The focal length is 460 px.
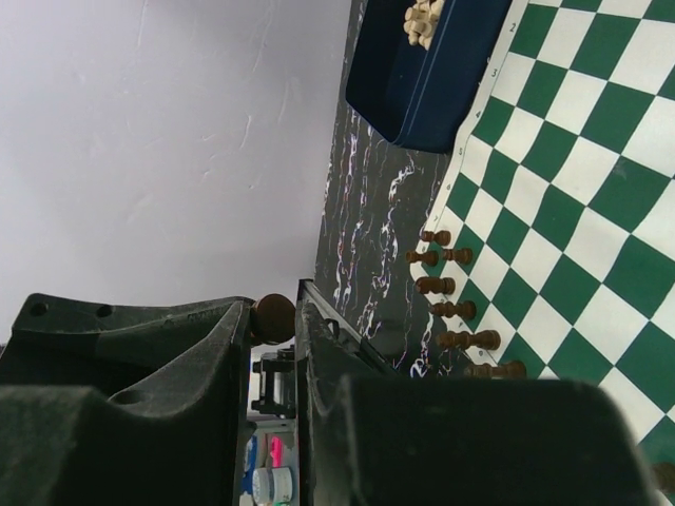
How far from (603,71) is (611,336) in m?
0.173

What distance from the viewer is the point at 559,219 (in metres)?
0.341

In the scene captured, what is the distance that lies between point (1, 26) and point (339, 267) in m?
0.616

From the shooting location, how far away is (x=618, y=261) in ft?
0.976

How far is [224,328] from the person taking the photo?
0.114 m

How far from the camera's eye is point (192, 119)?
747 mm

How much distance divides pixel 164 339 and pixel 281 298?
8.3 centimetres

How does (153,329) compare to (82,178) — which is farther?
(82,178)

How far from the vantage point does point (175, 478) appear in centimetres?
5.3

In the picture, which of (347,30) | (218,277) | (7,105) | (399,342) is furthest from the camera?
(218,277)

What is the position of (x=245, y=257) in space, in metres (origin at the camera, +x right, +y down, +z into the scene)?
(-0.172, 0.009, 0.836)

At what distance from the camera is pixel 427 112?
0.440 metres

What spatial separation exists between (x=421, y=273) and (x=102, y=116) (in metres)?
0.558

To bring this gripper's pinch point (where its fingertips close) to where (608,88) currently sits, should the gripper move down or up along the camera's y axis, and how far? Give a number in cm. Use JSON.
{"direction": "up", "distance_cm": 12.7}

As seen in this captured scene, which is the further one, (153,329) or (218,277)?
(218,277)

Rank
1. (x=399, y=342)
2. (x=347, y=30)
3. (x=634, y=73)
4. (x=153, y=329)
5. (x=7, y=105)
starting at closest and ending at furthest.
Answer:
(x=153, y=329) → (x=634, y=73) → (x=399, y=342) → (x=7, y=105) → (x=347, y=30)

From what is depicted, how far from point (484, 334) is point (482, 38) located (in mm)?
258

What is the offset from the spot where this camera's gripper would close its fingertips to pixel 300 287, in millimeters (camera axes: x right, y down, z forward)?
(-54, 48, 741)

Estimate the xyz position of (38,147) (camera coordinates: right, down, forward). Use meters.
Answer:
(-0.470, -0.167, 0.678)

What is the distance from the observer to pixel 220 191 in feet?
2.595

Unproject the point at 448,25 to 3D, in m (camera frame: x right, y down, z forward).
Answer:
(0.094, -0.194, 0.399)

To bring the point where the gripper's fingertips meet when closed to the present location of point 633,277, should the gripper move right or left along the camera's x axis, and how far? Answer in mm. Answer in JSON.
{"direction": "right", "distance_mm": 198}

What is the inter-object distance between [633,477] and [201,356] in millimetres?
78

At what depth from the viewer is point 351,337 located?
26.37 inches

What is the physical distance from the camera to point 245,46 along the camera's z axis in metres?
0.747

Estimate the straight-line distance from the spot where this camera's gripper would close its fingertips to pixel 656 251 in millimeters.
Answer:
241

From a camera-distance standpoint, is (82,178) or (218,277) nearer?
(82,178)
